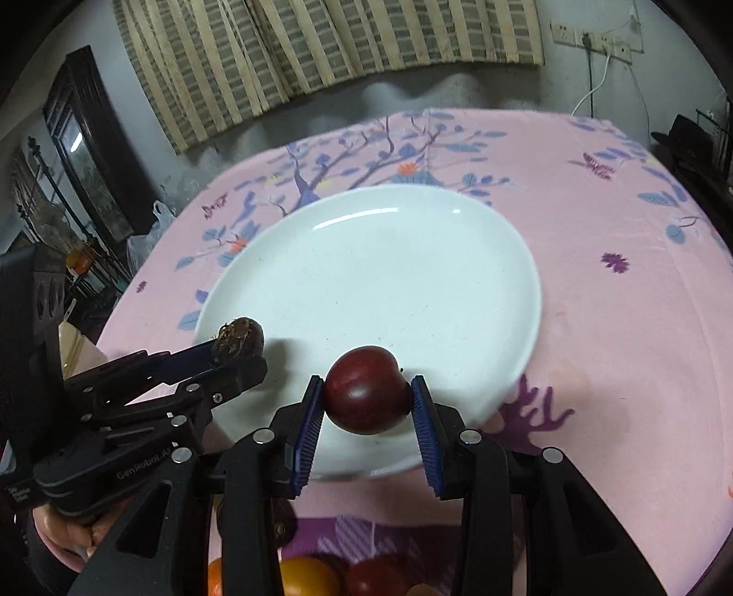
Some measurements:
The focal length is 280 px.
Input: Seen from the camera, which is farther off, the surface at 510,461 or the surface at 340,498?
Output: The surface at 340,498.
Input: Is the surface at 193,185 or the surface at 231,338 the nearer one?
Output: The surface at 231,338.
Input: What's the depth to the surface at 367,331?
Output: ~7.6 inches.
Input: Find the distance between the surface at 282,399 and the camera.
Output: ~6.9 inches.
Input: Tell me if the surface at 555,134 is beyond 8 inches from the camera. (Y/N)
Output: Y.
